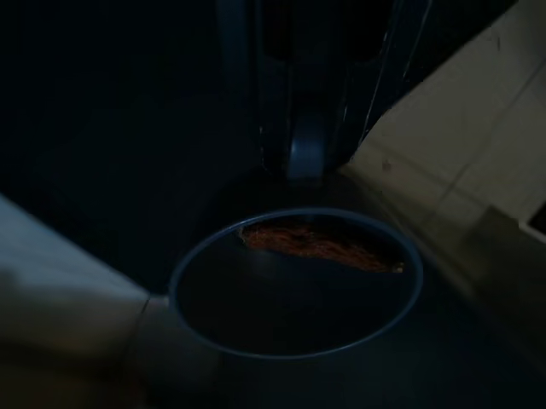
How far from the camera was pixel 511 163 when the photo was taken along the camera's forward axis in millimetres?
908

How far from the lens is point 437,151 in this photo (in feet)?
2.77

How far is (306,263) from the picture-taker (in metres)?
0.17

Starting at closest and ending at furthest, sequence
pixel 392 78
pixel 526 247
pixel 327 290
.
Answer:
pixel 392 78, pixel 327 290, pixel 526 247

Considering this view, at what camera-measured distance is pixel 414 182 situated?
2.866 ft

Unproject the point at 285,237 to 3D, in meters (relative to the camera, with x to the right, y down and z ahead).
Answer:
(0.004, 0.010, 0.129)

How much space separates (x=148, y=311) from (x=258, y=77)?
94.4cm

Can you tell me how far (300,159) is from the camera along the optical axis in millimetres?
80

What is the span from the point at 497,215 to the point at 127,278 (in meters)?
0.99

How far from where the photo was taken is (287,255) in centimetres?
17.4

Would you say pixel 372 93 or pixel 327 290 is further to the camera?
pixel 327 290

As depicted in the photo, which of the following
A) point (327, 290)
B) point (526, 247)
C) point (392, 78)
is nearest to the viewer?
point (392, 78)

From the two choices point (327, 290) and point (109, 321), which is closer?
point (327, 290)

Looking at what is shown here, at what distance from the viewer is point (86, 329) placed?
2.895 feet

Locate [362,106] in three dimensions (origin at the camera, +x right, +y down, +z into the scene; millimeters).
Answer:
(18, -21, 68)

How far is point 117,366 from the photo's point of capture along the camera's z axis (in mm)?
872

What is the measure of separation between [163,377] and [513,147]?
1.12 metres

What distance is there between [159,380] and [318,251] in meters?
0.94

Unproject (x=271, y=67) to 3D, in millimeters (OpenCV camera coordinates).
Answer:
(0, -27, 64)

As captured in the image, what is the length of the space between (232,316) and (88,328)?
0.91 metres

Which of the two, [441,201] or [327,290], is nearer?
[327,290]

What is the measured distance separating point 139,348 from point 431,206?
901 mm

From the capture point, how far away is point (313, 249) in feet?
0.43
